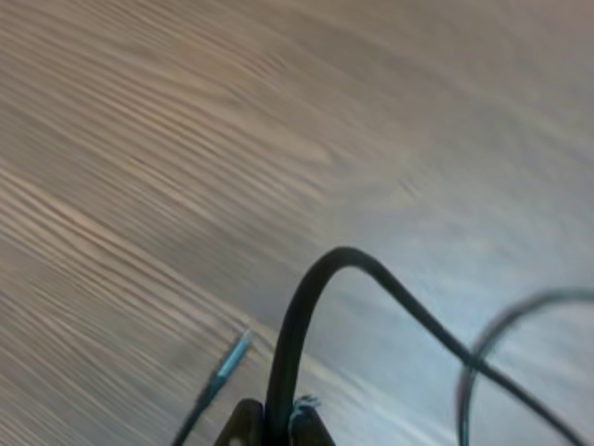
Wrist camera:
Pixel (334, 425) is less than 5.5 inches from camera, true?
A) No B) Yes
A
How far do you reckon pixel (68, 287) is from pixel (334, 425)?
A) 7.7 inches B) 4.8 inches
A
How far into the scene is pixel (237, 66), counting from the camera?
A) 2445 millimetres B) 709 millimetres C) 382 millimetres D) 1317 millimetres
C
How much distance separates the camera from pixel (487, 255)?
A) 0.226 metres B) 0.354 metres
B
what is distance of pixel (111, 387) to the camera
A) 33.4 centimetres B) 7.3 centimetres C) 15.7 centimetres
A
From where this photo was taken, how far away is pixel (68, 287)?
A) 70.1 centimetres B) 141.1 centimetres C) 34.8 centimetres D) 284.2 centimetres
C
